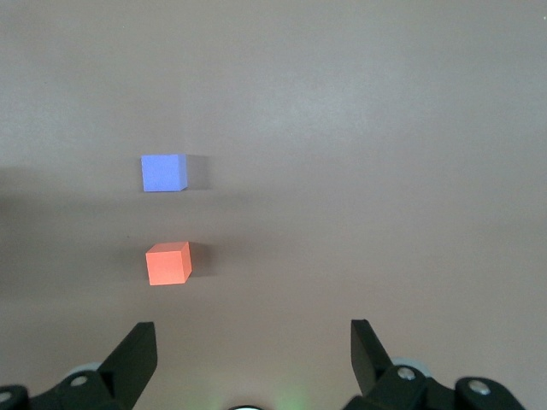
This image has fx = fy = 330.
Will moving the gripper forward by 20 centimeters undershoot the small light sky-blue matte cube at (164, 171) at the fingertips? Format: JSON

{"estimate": true}

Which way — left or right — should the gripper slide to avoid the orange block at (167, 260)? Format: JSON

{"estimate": "right"}

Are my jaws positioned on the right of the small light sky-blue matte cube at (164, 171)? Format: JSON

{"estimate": true}

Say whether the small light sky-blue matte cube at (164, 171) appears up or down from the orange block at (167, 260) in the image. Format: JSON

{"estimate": "up"}

